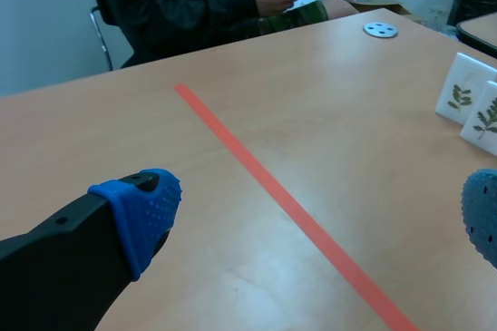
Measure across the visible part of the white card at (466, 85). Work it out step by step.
Physical size: about 8.9 cm
Opposite edges: (452, 119), (478, 61)
Size in the image = sqrt((478 - 452)^2 + (119 - 61)^2) = 64 px
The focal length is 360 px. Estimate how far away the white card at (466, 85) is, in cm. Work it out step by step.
Distance = focal length * physical size / size in the image = 360 * 8.9 / 64 = 50.1 cm
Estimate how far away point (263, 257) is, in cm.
34.0
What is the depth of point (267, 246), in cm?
34.9
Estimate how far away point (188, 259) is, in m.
0.333
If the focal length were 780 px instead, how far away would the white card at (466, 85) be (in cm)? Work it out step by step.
Distance = focal length * physical size / size in the image = 780 * 8.9 / 64 = 108.5 cm
